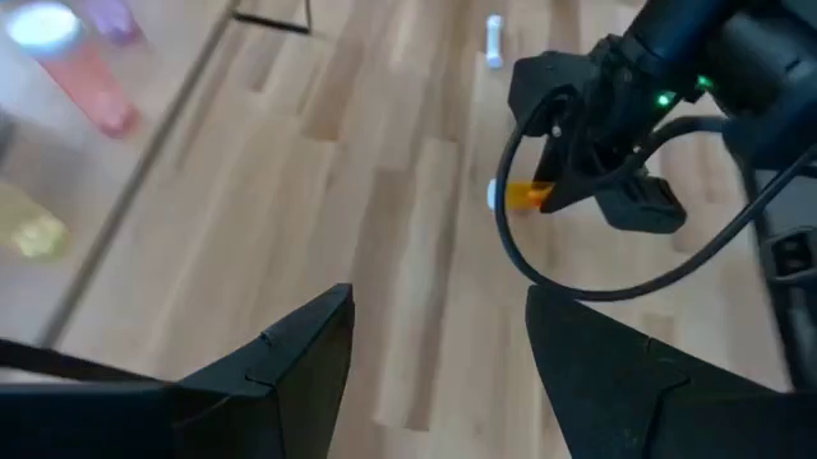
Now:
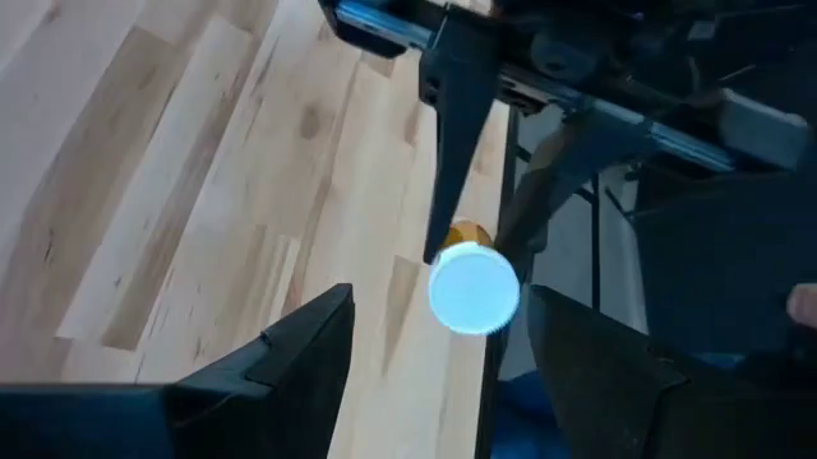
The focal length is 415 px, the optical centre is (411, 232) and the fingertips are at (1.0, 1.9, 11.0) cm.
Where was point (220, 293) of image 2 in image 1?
[483, 376]
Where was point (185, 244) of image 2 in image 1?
[447, 332]
